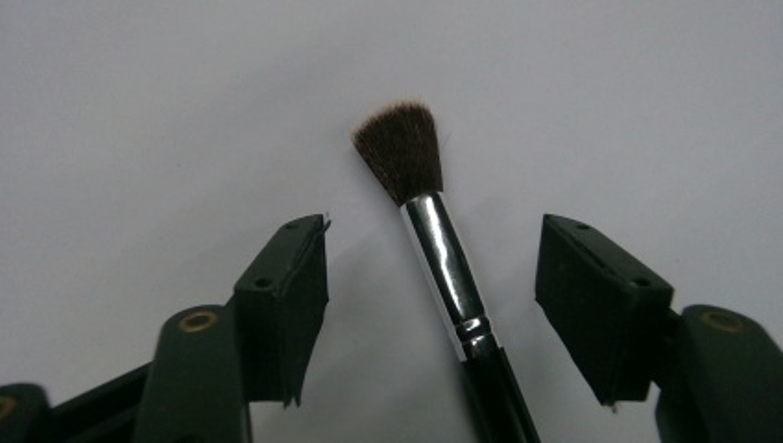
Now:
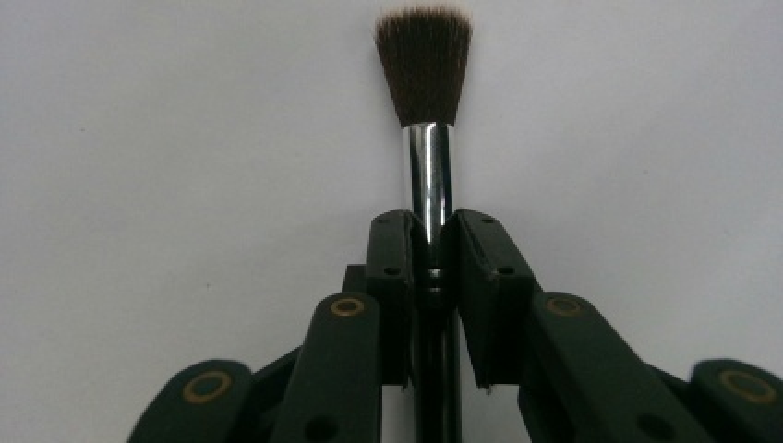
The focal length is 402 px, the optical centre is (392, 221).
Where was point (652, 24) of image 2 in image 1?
[679, 139]
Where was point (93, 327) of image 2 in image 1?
[138, 340]
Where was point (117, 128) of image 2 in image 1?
[206, 168]
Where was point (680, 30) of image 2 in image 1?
[704, 146]
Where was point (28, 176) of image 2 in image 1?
[123, 198]
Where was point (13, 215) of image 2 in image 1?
[101, 228]
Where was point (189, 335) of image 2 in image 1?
hidden
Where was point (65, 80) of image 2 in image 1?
[175, 127]
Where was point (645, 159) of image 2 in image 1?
[676, 253]
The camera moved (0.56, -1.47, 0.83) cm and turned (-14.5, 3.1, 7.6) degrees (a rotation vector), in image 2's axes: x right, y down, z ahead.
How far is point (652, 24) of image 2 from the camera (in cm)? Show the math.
Same point in image 1: (679, 139)
Lens distortion: small
With the camera's turn undone = (679, 139) rotated by (14.5, -3.1, -7.6) degrees = (653, -10)
Disparity in y = -10 - 24 = -34 px
Pixels from centre = -10 - 221 = -231 px
Depth = (focal length × move down - pixels from centre × move ahead) / disparity = (402 × (-1.47) - (-231) × 0.83) / (-34) = (-590.94 - (-191.73)) / (-34) = -399.21 / (-34) = 11.7 cm
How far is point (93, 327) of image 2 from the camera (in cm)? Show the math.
Same point in image 1: (138, 340)
Lens distortion: small
With the camera's turn undone = (138, 340) rotated by (14.5, -3.1, -7.6) degrees = (132, 270)
Disparity in y = 270 - 327 = -57 px
Pixels from centre = 270 - 221 = 49 px
Depth = (focal length × move down - pixels from centre × move ahead) / disparity = (402 × (-1.47) - 49 × 0.83) / (-57) = (-590.94 - 40.67) / (-57) = -631.61 / (-57) = 11.1 cm
